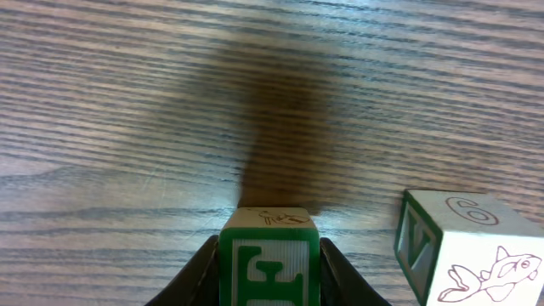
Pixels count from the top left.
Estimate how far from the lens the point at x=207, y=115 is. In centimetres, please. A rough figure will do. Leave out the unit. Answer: 10
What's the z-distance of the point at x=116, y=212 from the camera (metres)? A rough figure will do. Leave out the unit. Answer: 0.12
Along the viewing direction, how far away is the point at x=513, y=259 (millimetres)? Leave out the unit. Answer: 77
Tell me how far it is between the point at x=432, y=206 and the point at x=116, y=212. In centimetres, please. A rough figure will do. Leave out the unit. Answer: 13
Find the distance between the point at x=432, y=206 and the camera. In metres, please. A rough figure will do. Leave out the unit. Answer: 0.09
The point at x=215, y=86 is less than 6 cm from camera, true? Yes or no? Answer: no
